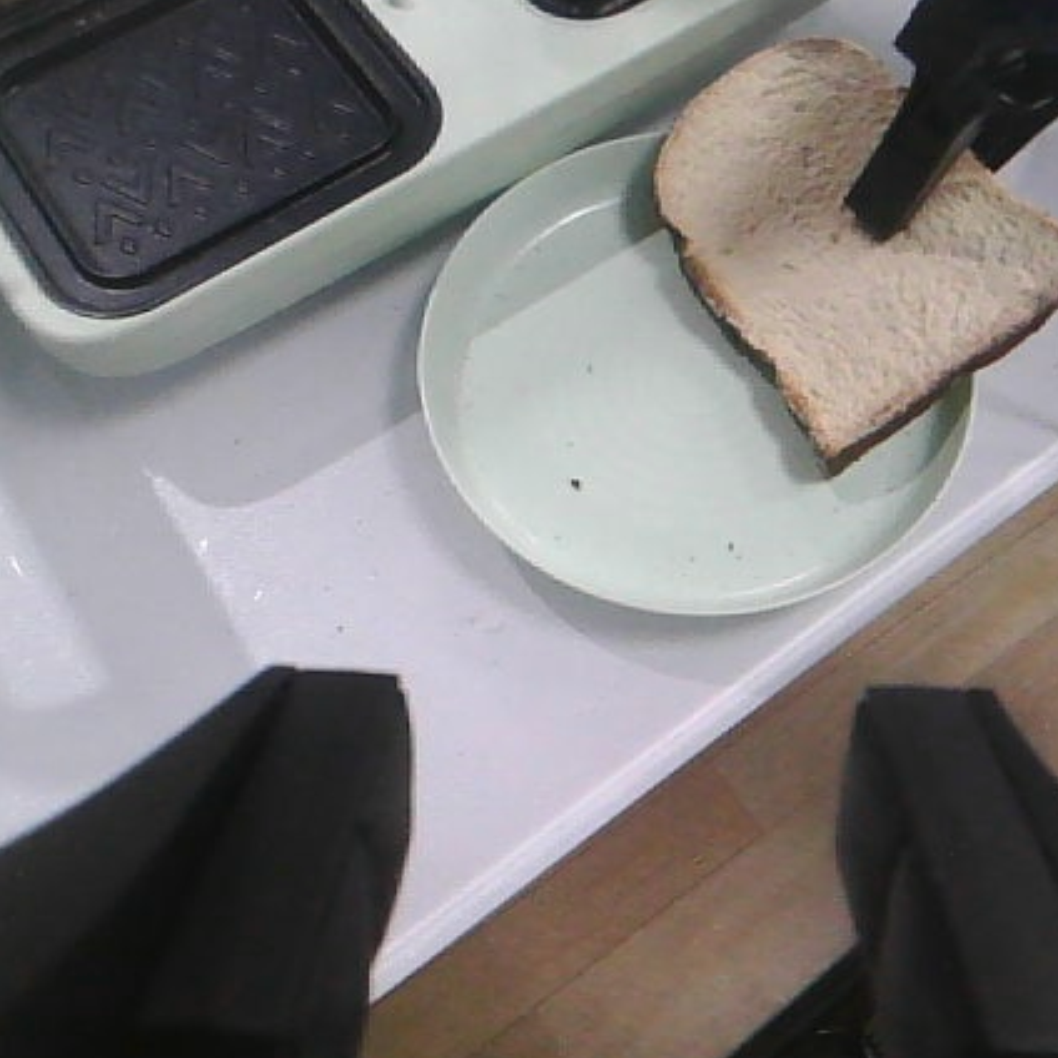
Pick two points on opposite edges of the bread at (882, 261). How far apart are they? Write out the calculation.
Actual size: about 13.5 cm
Opposite edges: (738, 68), (965, 372)
Size in the image = sqrt((965 - 738)^2 + (372 - 68)^2) = 379 px
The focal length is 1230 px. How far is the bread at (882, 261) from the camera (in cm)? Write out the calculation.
Distance = focal length * actual size / size in the image = 1230 * 13.5 / 379 = 43.8 cm
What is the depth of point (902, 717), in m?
0.105
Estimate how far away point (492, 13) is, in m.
0.420
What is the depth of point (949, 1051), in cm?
8.1
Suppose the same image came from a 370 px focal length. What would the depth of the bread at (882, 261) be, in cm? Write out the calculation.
Distance = focal length * actual size / size in the image = 370 * 13.5 / 379 = 13.2 cm
